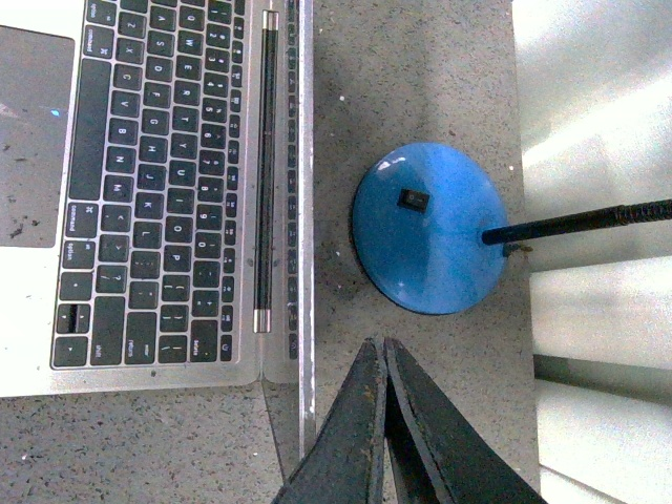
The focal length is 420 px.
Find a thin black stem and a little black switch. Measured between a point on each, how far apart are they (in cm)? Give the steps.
Thin black stem: at (579, 224), depth ≈ 24.5 cm
Little black switch: at (418, 197), depth ≈ 30.3 cm
Difference in the image plane ≈ 8.7 cm
Depth difference = 30.3 - 24.5 = 5.8 cm
Total distance = √(difference in the image plane² + depth difference²) = √(8.7² + 5.8²) = 10.5 cm
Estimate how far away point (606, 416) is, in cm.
30.1
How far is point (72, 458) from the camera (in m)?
0.241
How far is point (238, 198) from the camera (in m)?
0.287
